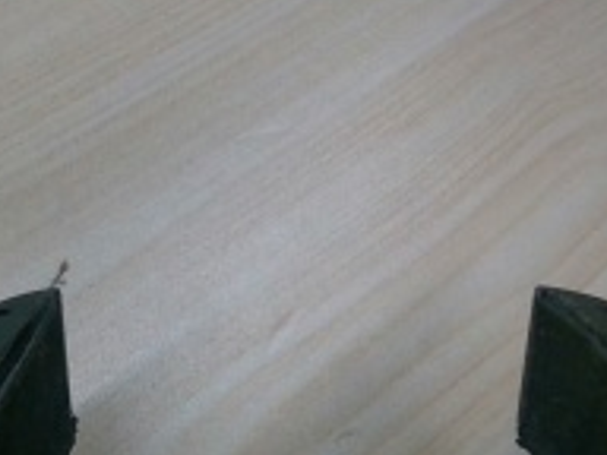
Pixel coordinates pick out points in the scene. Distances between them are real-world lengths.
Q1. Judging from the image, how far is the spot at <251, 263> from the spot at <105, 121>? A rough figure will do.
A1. 4 cm

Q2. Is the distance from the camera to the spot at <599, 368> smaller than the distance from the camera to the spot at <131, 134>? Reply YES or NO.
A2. YES

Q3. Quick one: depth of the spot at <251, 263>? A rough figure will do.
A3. 13 cm

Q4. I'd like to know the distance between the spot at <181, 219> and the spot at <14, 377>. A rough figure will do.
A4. 7 cm

